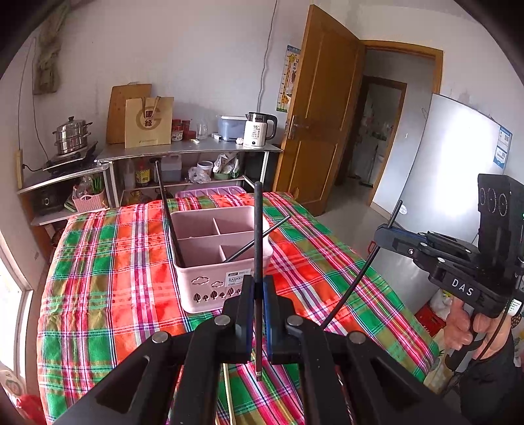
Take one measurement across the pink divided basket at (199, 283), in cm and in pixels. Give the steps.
True size ~ 17.0 cm
Edges: (212, 208), (219, 308)
Apparent size = sqrt((219 - 212)**2 + (308 - 208)**2) = 100 px
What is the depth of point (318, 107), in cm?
129.3
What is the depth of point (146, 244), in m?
0.41
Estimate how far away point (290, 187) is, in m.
1.63
